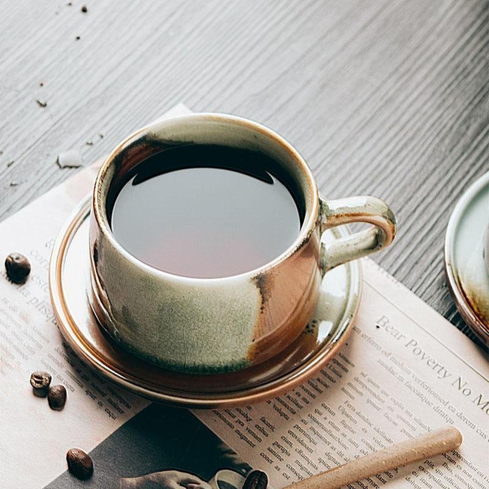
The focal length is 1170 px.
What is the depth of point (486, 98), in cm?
61.8
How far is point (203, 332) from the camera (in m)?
0.449
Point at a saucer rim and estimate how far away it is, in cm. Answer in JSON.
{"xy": [176, 395], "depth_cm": 46.3}
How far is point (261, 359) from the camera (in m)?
0.474
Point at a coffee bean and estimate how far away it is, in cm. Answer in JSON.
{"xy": [17, 268], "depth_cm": 51.4}
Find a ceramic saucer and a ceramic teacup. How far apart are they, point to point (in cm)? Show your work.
Ceramic saucer: pixel (196, 386), depth ≈ 46.7 cm
Ceramic teacup: pixel (223, 301), depth ≈ 44.0 cm
Difference across the image ≈ 3.7 cm
Depth difference = 46.7 - 44.0 = 2.7 cm
Straight-line distance = √(difference across the image² + depth difference²) = √(3.7² + 2.7²) = 4.6 cm
